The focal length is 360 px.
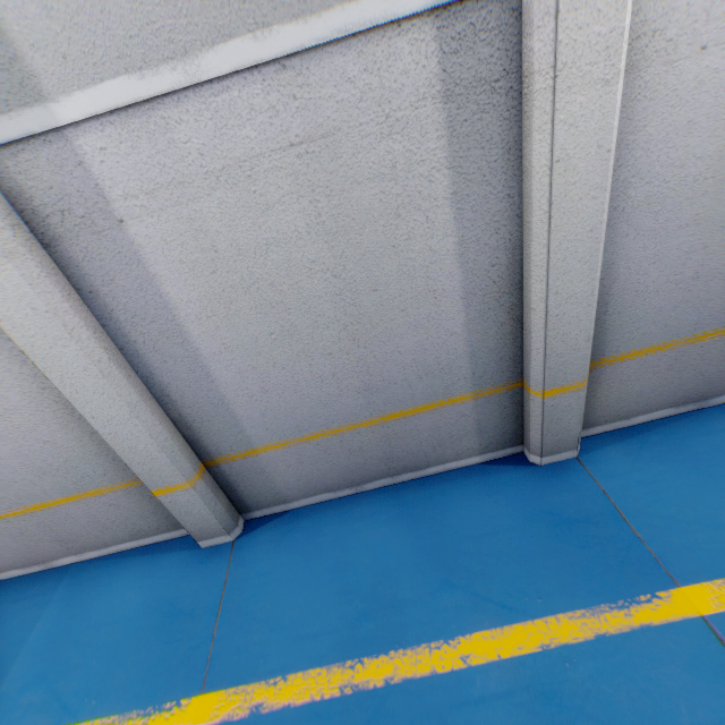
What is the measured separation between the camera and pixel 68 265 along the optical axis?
2.66m

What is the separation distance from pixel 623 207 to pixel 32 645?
695 centimetres

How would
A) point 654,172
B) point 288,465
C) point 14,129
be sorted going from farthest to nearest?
1. point 288,465
2. point 654,172
3. point 14,129

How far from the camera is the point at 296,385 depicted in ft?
11.2

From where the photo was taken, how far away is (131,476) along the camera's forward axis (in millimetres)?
3840

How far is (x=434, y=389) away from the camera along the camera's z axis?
360 centimetres

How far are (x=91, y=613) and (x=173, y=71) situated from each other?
201 inches

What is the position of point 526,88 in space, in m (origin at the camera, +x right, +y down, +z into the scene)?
(1.04, -1.74, 2.30)

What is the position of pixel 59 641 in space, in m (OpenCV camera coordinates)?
(-3.13, 2.89, 3.75)

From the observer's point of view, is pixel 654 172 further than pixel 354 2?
Yes

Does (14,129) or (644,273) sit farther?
(644,273)

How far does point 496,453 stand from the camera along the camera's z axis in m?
4.20

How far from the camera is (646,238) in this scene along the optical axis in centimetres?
297

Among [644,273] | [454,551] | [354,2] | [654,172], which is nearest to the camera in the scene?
[354,2]

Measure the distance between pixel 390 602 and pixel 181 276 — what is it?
3.31 m

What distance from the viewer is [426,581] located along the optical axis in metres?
3.35

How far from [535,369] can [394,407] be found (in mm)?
1371

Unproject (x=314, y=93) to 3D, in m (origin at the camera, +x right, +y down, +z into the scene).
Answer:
(-0.30, -1.67, 2.26)

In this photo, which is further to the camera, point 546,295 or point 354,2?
point 546,295

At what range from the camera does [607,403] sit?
3.95 meters

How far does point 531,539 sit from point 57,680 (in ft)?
15.4

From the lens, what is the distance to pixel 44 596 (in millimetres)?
4234

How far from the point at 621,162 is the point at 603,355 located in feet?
5.72
